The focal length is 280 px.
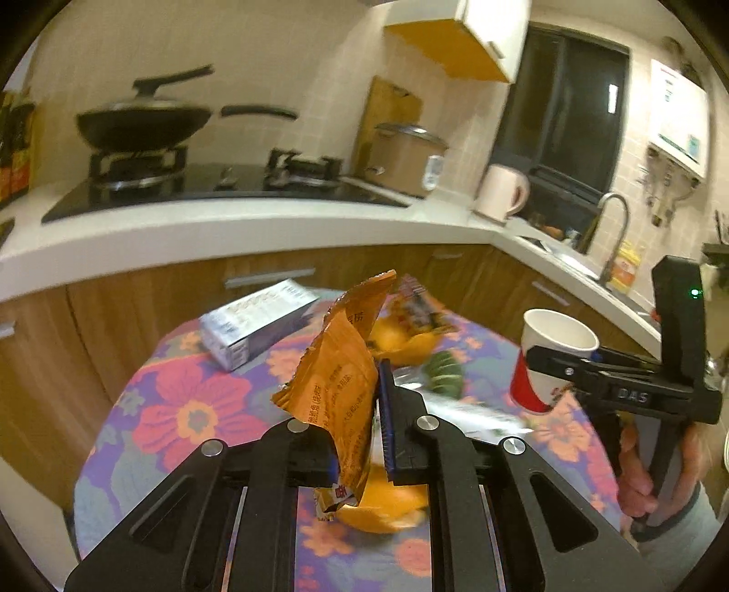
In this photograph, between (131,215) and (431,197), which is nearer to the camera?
(131,215)

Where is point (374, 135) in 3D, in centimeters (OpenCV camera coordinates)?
(3.1, -58.2, 85.9)

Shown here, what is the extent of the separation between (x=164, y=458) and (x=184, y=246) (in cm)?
22.8

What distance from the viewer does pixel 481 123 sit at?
1.11 meters

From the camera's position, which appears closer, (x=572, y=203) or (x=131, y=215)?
(x=131, y=215)

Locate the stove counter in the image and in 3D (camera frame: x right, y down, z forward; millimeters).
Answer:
[228, 223], at (-164, -93, 299)

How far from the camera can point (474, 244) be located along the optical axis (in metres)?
0.81

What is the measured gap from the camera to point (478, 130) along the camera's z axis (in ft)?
3.70

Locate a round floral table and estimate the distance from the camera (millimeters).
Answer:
[182,410], 199 millimeters

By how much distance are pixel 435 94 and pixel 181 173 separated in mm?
1220

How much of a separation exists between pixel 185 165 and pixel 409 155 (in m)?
0.67

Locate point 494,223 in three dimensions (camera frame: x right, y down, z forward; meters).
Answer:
(0.515, -0.313, 1.010)

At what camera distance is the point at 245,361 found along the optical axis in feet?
0.87

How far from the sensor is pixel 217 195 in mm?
352

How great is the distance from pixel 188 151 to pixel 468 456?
3.020ft

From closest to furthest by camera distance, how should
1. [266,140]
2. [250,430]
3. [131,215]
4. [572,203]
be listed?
[250,430] → [131,215] → [266,140] → [572,203]

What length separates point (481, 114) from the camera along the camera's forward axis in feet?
3.52

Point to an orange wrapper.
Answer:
(337, 374)

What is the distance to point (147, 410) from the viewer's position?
182 mm

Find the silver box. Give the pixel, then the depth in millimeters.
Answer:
(255, 328), 265 millimeters

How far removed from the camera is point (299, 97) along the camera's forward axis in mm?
740
